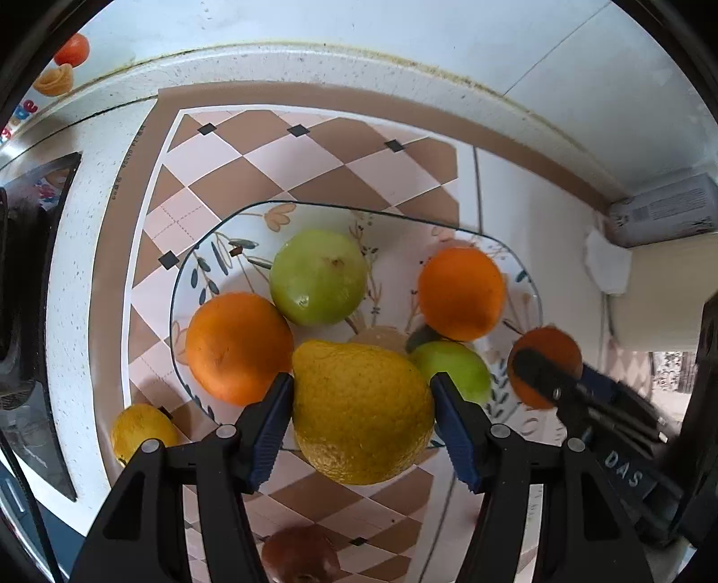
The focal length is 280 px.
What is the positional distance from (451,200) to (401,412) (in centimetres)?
19.0

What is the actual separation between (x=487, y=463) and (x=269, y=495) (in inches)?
7.54

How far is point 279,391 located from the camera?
94mm

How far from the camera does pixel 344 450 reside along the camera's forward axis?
8.4cm

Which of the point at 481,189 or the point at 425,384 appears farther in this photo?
the point at 481,189

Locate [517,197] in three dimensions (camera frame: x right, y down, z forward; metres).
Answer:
(0.160, -0.109, 0.233)

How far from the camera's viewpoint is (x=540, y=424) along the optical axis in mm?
230

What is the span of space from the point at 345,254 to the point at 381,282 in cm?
6.6

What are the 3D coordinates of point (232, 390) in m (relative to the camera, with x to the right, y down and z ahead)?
(-0.066, 0.044, 0.125)

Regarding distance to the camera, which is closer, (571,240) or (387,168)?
(387,168)

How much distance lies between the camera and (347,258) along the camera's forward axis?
5.12 inches

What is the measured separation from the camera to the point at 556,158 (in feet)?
0.795

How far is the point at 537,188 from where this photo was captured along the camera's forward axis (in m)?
0.242

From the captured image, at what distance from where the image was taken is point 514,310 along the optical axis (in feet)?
0.674

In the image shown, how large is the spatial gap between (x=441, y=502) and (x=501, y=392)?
0.401 ft

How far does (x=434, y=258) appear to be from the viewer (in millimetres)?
162

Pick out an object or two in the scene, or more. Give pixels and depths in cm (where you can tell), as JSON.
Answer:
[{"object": "flowered plate", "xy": [181, 286], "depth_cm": 14.5}, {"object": "dark stove", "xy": [26, 277]}, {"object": "yellow lemon", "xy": [359, 393], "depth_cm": 9.0}, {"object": "brownish fruit", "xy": [300, 560]}]

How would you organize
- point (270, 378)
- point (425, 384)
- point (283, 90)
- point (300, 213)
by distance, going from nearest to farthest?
point (425, 384) < point (270, 378) < point (300, 213) < point (283, 90)
